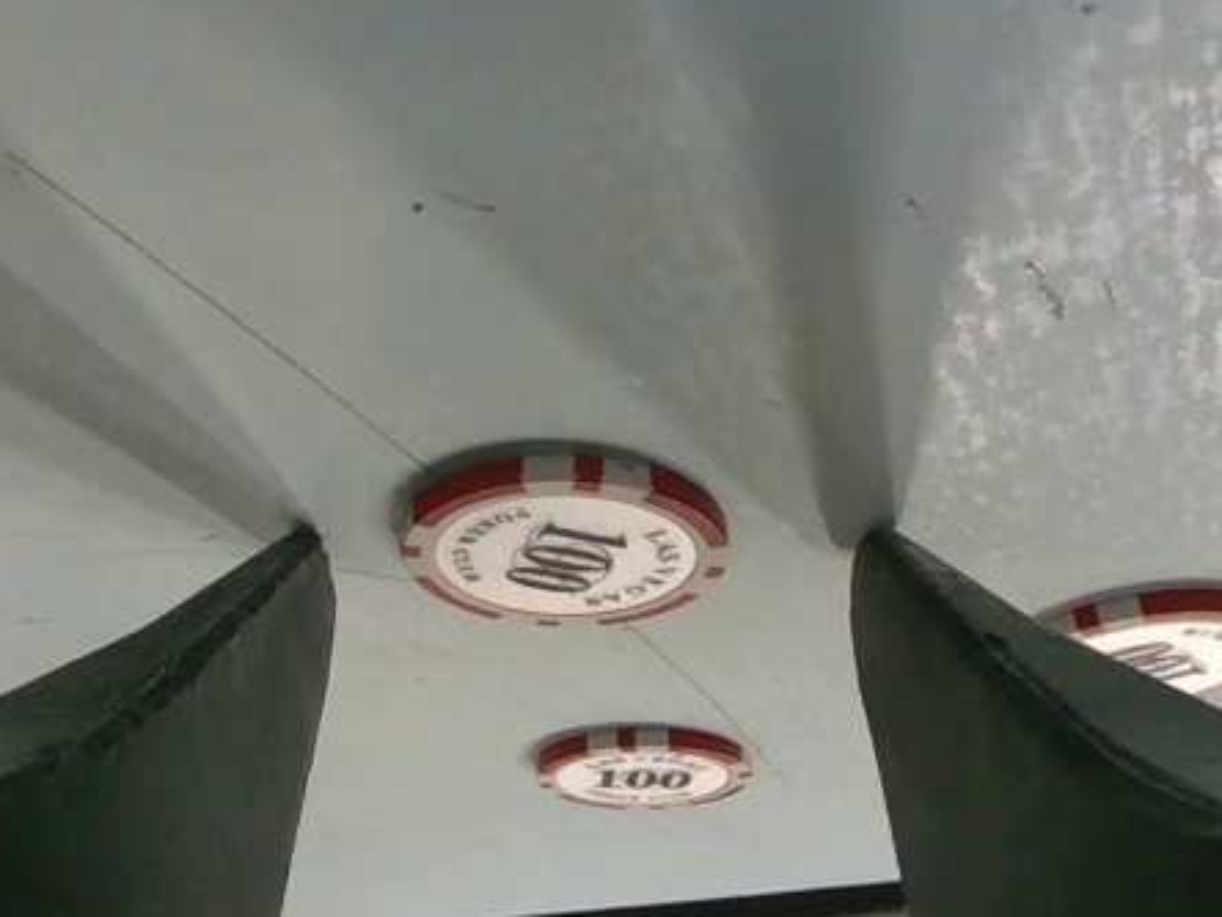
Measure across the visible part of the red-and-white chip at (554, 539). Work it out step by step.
True size ≈ 3.8 cm
Edge pixels: (402, 546), (727, 533)
Apparent size = √((727 − 402)² + (546 − 533)²) = 325 px
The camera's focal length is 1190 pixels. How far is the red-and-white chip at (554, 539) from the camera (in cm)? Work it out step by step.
Depth = focal length × true size / apparent size = 1190 × 3.8 / 325 = 13.9 cm
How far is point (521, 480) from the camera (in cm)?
13.0
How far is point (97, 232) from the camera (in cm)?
10.0
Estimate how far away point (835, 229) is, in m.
0.100
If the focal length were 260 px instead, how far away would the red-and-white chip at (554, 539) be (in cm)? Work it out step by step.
Depth = focal length × true size / apparent size = 260 × 3.8 / 325 = 3.0 cm
